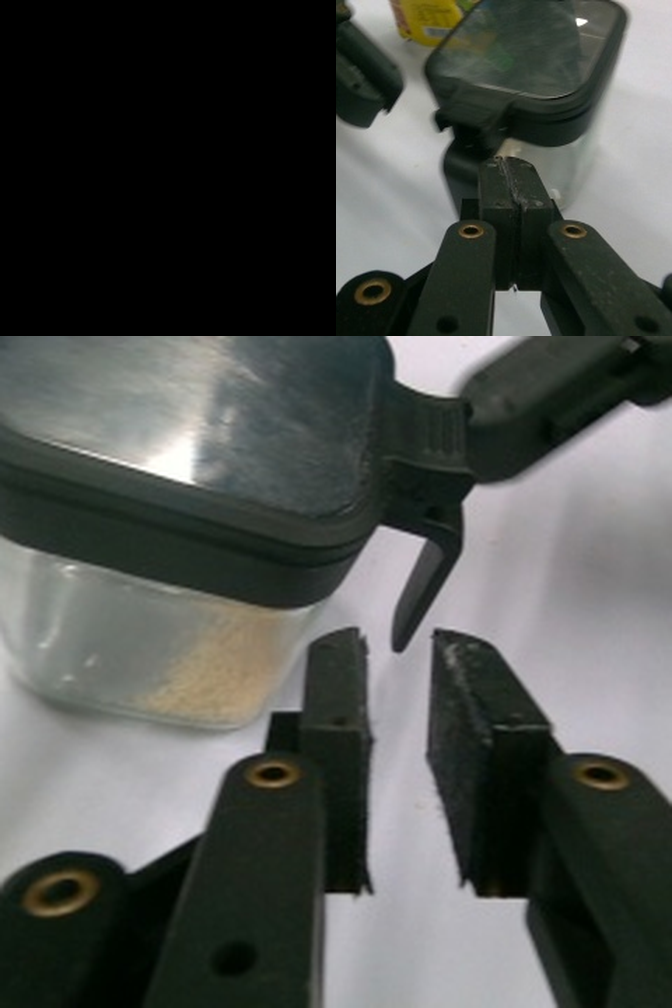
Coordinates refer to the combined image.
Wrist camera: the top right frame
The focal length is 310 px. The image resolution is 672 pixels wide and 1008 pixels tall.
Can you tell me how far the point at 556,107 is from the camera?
0.362ft

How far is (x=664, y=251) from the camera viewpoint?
15.9 cm

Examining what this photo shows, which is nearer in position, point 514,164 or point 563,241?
point 563,241

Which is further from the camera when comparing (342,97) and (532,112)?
(342,97)

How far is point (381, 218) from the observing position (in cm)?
18.8

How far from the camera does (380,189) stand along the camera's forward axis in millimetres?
201

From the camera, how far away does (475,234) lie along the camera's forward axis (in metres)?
0.070

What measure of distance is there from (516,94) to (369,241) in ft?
0.431

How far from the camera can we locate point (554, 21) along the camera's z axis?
0.135 metres

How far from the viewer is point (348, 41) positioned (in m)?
0.149

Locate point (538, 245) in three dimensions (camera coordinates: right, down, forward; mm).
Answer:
(8, 19, 77)

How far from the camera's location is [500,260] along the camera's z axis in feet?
0.253

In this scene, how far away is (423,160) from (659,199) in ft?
0.488

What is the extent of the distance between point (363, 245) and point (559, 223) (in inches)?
5.83

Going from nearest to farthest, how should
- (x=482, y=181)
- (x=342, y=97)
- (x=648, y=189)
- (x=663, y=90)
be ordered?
(x=482, y=181) < (x=342, y=97) < (x=648, y=189) < (x=663, y=90)

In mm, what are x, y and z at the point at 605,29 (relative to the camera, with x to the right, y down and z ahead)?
(43, -59, 132)

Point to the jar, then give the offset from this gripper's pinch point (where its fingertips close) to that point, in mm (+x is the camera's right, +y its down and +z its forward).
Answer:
(533,48), offset (12, -53, 7)

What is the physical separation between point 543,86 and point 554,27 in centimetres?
3.6
